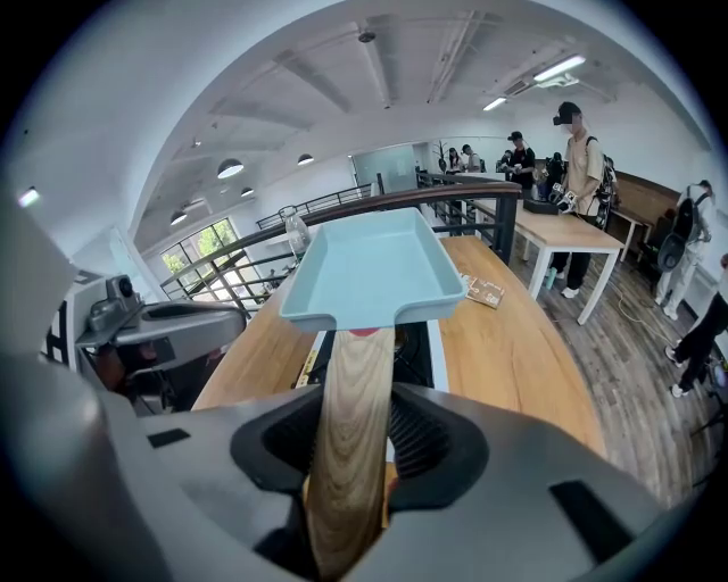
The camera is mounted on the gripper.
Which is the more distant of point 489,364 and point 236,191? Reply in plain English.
My answer is point 236,191.
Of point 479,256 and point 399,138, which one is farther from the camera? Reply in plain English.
Looks like point 399,138.
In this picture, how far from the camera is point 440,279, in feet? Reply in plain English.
Roughly 0.5 ft from the viewpoint.
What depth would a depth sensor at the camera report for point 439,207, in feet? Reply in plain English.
Estimated at 9.2 ft.
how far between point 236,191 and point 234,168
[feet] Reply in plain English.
I'd say 12.1 ft.
